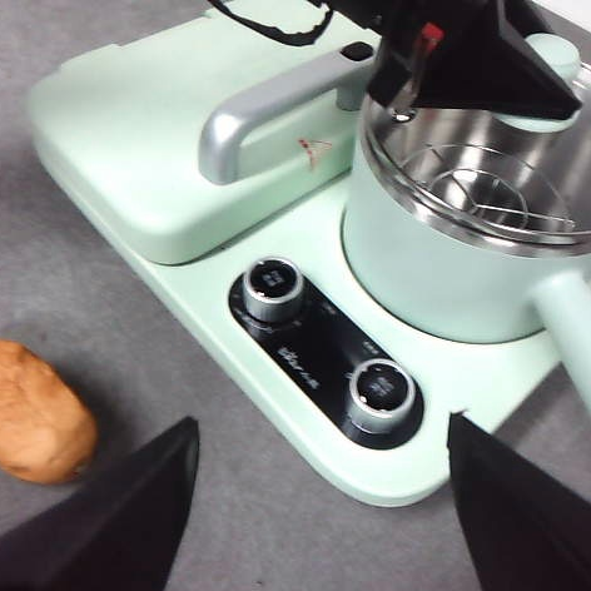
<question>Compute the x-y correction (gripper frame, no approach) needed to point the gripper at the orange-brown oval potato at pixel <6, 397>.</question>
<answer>left: 163mm, then down: 82mm</answer>
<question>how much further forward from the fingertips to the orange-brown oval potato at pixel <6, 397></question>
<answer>151mm</answer>
